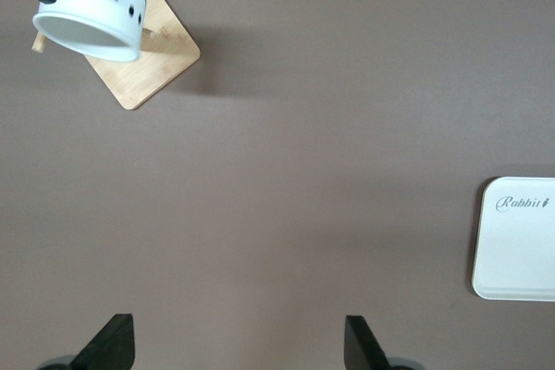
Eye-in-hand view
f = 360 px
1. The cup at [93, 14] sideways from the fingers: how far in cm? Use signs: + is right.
-13.8
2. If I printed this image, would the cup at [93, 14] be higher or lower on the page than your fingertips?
Higher.
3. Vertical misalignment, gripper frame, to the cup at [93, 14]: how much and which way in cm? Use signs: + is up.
+21.1
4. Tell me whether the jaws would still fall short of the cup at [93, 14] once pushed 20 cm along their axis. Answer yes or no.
No.
